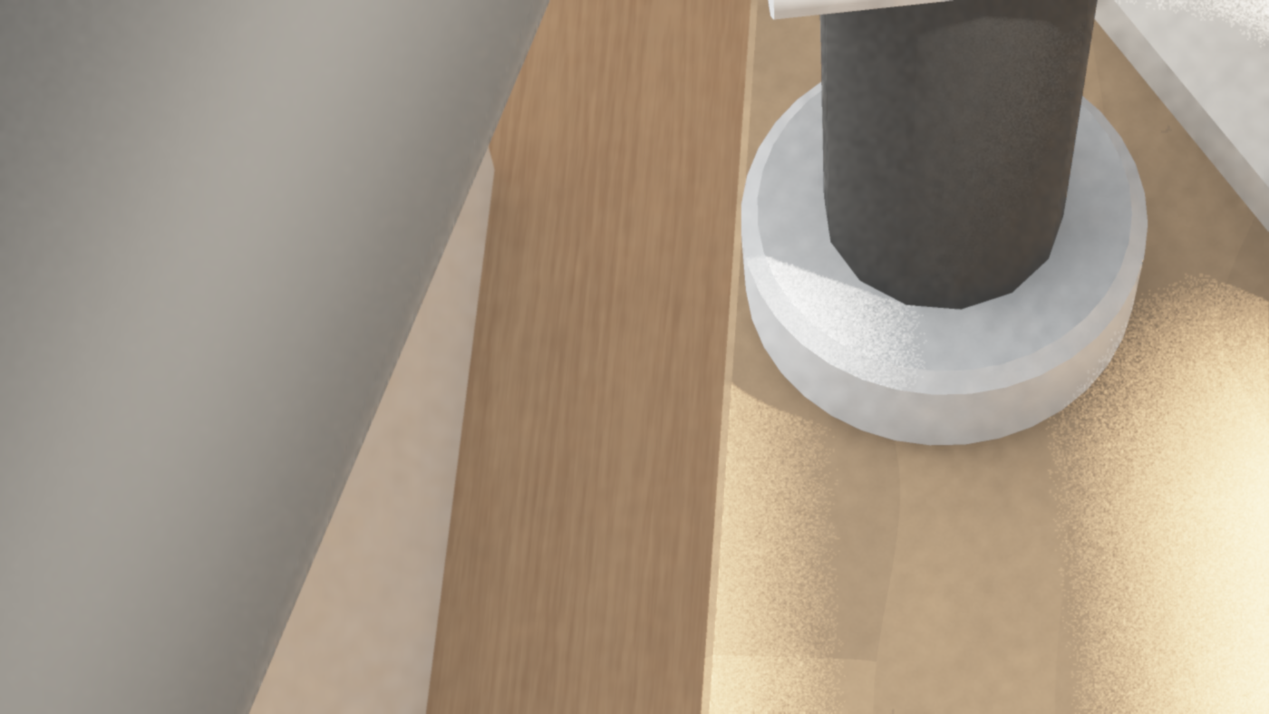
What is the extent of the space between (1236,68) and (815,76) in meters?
0.11

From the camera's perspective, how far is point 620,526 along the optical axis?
155.4 cm

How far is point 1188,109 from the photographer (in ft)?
1.91

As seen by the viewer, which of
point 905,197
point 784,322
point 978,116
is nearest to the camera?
point 978,116

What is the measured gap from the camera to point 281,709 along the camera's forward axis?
3.746ft

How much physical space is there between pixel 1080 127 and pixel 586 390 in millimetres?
1064

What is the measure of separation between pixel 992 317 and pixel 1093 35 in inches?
4.43

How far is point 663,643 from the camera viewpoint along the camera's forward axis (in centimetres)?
151.3

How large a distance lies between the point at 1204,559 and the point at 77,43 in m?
0.39

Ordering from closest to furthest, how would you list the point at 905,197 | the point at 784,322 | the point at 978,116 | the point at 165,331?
the point at 165,331
the point at 978,116
the point at 905,197
the point at 784,322

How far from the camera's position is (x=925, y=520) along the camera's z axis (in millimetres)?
547

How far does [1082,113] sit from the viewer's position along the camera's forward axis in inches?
21.80

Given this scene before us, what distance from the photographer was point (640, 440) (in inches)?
62.29

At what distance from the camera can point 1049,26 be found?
442mm

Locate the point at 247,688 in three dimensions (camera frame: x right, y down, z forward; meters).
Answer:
(-0.037, 0.032, 0.222)

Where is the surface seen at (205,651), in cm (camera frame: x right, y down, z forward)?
(-3.9, 2.7, 21.1)

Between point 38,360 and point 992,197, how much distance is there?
32.0 centimetres

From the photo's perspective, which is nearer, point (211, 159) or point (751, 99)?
point (211, 159)

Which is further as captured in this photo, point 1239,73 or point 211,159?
point 1239,73

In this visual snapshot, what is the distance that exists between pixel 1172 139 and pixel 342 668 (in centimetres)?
77.4

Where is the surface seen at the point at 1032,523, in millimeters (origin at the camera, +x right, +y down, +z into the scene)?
(94, 39, 544)

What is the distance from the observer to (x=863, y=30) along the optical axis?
449mm

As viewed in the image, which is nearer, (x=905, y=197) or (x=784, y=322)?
(x=905, y=197)
